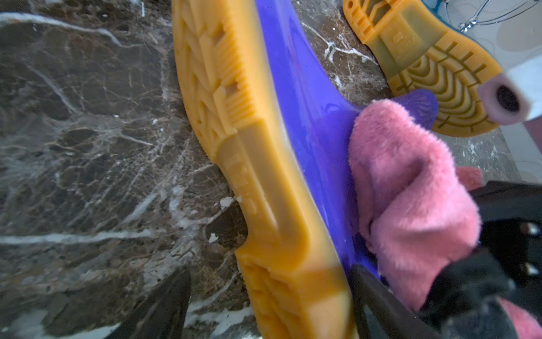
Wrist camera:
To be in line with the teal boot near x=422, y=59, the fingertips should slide eighteen centimetres to the right.
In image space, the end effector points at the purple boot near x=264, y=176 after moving up.
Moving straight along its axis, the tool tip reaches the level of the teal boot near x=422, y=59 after twenty centimetres.
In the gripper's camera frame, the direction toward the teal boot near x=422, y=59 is up.
